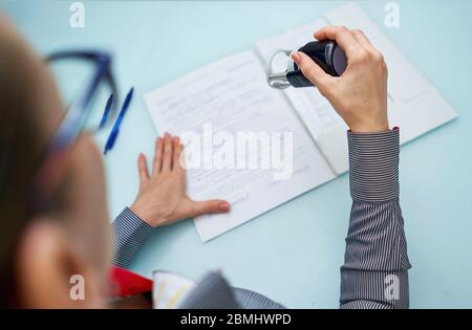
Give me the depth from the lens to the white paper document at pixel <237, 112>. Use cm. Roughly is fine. Its depth is about 89 centimeters.
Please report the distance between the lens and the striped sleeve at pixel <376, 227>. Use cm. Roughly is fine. 70 centimeters from the camera.
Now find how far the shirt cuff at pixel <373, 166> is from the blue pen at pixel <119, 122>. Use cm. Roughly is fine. I get 40 centimeters.
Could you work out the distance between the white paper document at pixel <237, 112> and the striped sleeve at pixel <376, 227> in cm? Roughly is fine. Straight line: 29 centimeters.
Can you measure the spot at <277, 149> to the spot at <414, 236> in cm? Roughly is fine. They're about 22 centimeters apart.
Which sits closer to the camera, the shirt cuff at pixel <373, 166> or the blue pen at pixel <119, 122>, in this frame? Looks like the shirt cuff.
